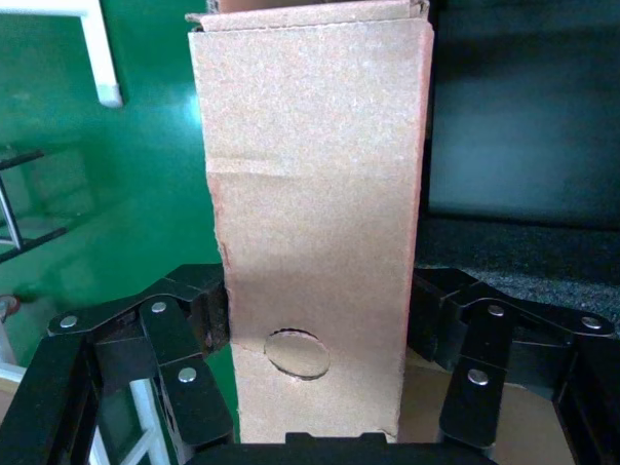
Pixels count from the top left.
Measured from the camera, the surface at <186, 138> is 48.4 in away.
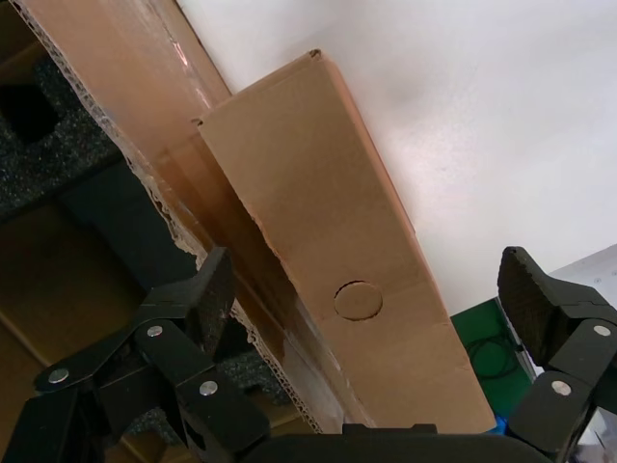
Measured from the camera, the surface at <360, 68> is 14.5 in away.
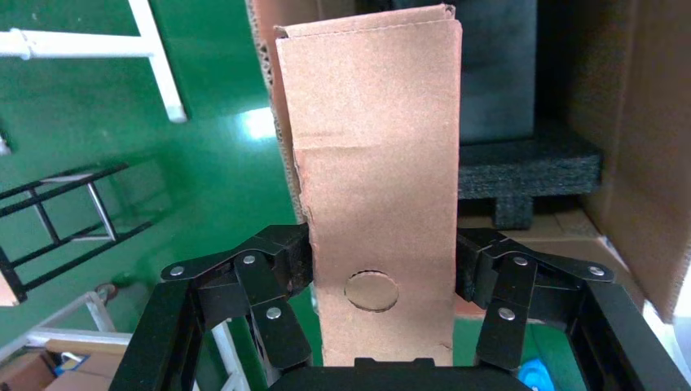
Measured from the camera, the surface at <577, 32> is 16.7 in away.
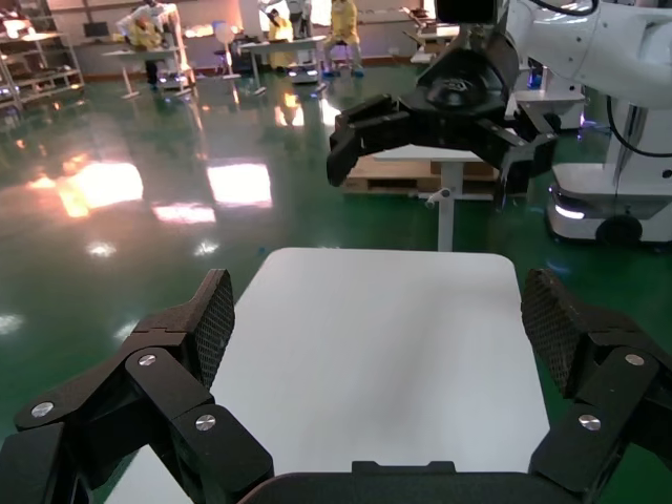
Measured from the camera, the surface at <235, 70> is 212.1 in away.
